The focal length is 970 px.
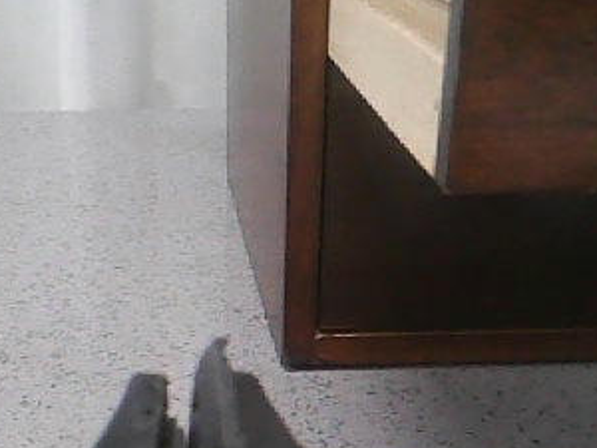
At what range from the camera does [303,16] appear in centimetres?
32.0

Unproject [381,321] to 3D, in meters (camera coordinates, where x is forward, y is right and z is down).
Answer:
(0.358, 0.030, 0.035)

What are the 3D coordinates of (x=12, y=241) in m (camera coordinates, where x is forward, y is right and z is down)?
(0.478, -0.143, 0.009)

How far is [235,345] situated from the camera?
376 mm

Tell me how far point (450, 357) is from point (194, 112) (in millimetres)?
435

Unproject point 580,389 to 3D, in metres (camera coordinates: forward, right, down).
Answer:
(0.355, 0.097, 0.058)

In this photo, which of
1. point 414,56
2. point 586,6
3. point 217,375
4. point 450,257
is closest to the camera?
point 217,375

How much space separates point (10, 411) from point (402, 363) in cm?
14.1

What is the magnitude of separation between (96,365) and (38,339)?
3.4 cm

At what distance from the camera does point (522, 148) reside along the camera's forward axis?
0.20 m

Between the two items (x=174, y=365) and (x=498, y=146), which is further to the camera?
(x=174, y=365)

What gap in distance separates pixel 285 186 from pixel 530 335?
10.7 centimetres

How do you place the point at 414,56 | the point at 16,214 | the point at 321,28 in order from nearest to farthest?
the point at 414,56, the point at 321,28, the point at 16,214

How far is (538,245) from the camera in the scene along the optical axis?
0.35 meters

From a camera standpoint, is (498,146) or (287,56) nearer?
(498,146)

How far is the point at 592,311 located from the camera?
367 mm

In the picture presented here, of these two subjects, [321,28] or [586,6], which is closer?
[586,6]

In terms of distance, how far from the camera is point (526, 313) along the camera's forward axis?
363 mm

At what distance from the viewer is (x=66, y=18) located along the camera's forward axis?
721mm

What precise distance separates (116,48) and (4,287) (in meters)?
0.35

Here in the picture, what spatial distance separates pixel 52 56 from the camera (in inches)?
28.77

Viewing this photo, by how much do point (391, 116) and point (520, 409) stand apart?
14.1cm

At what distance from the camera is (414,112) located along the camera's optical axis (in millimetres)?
219
